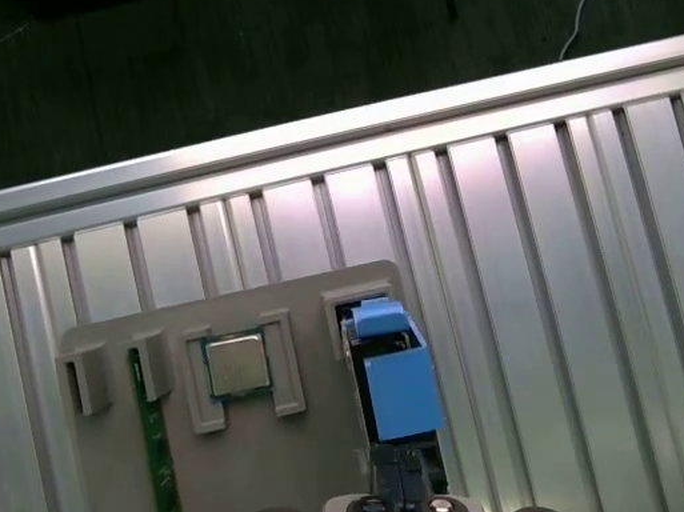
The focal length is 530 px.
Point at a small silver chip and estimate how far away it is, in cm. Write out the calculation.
Pixel: (238, 370)
Endpoints: (206, 370), (265, 359)
Span in the image = sqrt((265 - 206)**2 + (370 - 359)**2) = 60 px
Actual span ~ 3.4 cm
Distance from the camera = focal length * actual span / span in the image = 530 * 3.4 / 60 = 30.0 cm
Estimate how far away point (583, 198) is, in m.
0.33
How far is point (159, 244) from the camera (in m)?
0.32
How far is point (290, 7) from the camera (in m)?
1.16
